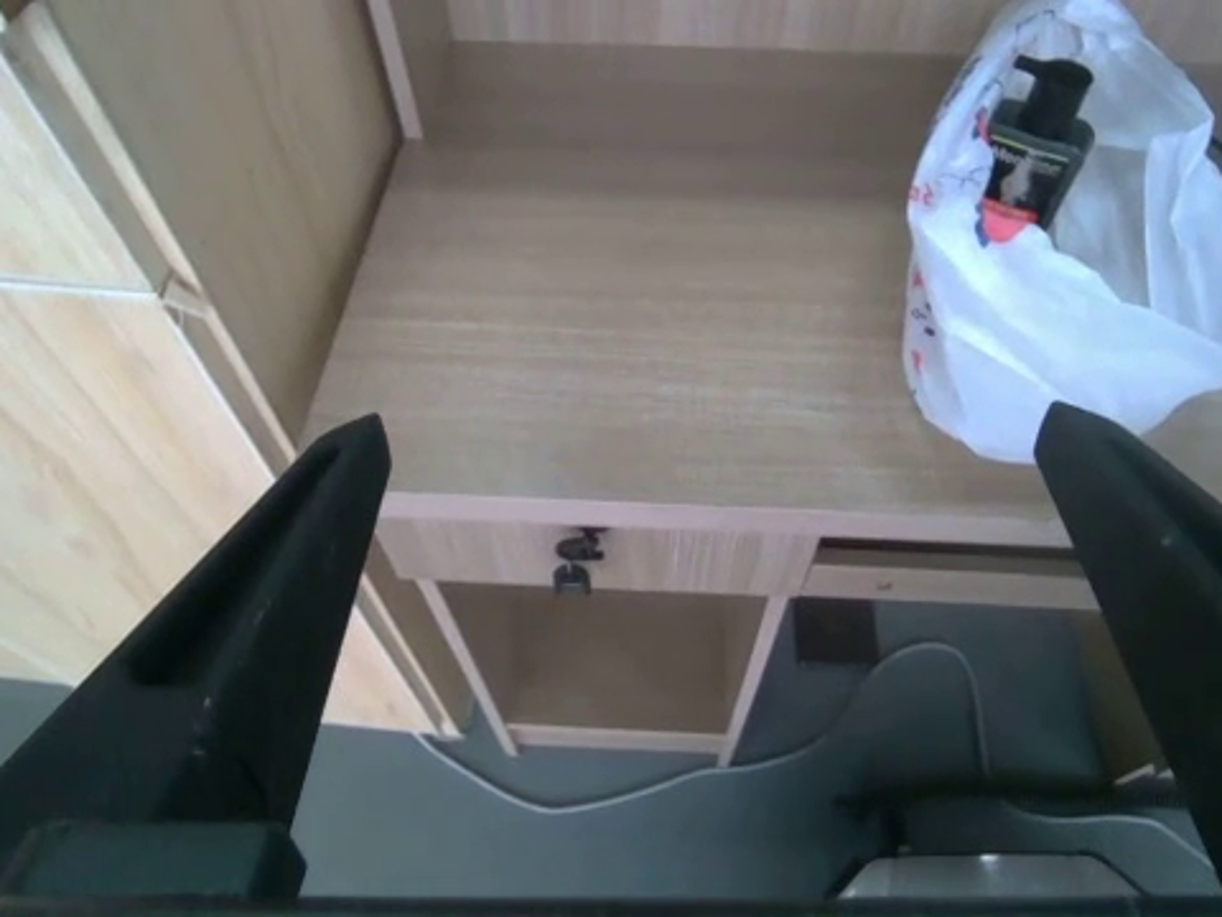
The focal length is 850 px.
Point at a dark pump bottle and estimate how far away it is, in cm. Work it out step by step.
Pixel: (1042, 138)
Endpoints: (991, 119), (1082, 158)
Span in the image = sqrt((1082 - 991)^2 + (158 - 119)^2) = 99 px
True span: about 6.0 cm
Depth = focal length * true span / span in the image = 850 * 6.0 / 99 = 51.5 cm
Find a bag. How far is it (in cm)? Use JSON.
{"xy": [1103, 314], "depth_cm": 41.9}
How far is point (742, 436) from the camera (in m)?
0.52
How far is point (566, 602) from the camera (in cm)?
110.1
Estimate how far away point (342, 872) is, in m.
1.03
